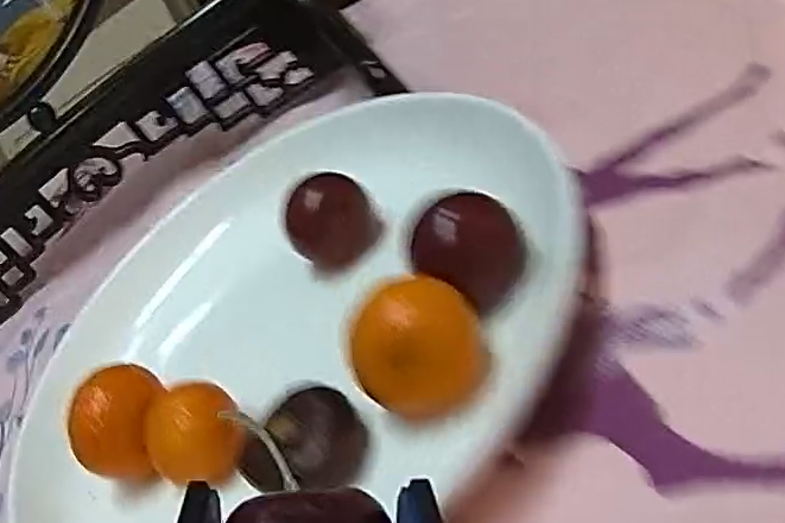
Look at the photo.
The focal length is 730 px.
the white plate z distance from camera = 35.1 cm
breadth of the orange at pixel (419, 360) = 3.9 cm
distance from the orange at pixel (419, 360) to the white plate at pixel (215, 296) = 16.8 cm
